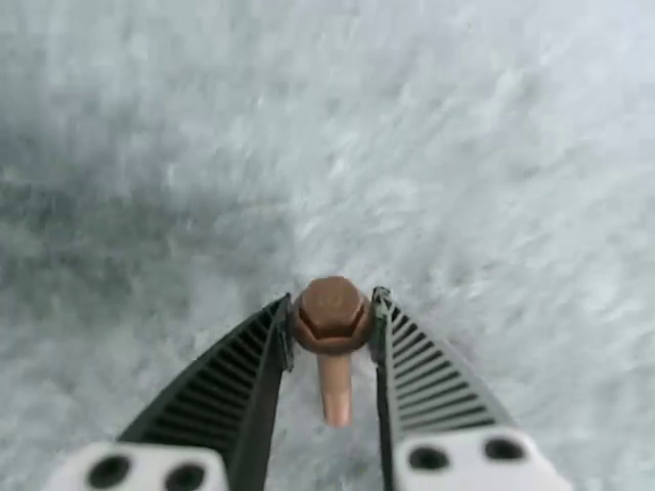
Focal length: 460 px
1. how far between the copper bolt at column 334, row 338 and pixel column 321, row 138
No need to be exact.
0.09 metres
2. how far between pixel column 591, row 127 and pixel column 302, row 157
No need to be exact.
0.14 metres
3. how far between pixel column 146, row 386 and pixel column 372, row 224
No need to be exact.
0.10 metres
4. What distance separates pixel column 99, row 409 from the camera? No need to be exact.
0.15 metres
